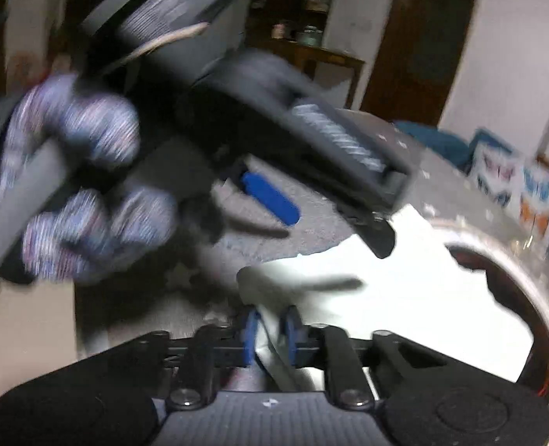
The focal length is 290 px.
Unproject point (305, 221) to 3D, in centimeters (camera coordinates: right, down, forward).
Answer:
(3.0, -0.1, 27.4)

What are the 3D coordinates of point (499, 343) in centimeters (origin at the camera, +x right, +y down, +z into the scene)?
(21.3, 10.8, 19.2)

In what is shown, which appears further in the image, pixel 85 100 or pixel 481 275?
pixel 481 275

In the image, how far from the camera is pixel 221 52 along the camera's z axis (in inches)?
3.65

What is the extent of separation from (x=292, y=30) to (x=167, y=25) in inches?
157.31

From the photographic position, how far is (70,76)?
82mm

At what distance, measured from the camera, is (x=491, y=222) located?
1.293ft

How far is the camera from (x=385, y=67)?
2.219 metres

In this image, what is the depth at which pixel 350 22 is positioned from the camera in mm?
2387

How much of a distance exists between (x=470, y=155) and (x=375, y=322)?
186.0 centimetres

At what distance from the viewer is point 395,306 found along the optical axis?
203 mm

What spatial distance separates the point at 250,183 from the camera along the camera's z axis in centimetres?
20.9

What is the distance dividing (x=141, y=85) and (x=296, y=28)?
3987mm

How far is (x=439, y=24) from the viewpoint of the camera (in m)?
1.651

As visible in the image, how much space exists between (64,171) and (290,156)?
0.089 m

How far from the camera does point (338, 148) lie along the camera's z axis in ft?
0.298

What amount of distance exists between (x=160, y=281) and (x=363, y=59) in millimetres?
2888

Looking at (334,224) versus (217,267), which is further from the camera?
(334,224)

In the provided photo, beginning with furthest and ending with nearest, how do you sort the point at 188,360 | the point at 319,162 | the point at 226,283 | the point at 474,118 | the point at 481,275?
the point at 474,118
the point at 481,275
the point at 226,283
the point at 319,162
the point at 188,360

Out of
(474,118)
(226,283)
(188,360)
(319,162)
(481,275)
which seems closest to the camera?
(188,360)

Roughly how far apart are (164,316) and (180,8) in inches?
6.56

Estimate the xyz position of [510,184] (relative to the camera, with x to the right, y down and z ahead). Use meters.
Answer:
(1.252, -0.232, 1.151)

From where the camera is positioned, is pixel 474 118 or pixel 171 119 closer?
pixel 171 119
